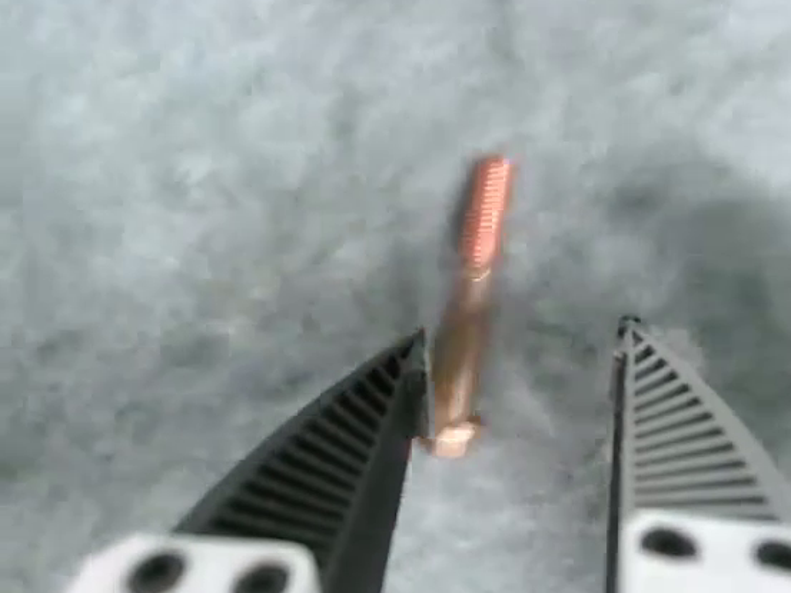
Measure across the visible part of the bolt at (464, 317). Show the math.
True span ~ 8.1 cm
Edge pixels: (447, 458), (485, 157)
Apparent span = sqrt((485 - 447)**2 + (458 - 157)**2) = 303 px
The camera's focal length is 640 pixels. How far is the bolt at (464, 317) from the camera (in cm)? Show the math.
Depth = focal length * true span / apparent span = 640 * 8.1 / 303 = 17.1 cm
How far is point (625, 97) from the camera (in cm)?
16.9
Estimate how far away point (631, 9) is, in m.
0.168
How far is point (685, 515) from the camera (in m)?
0.082
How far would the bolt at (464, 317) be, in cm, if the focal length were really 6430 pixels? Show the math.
Depth = focal length * true span / apparent span = 6430 * 8.1 / 303 = 171.9 cm
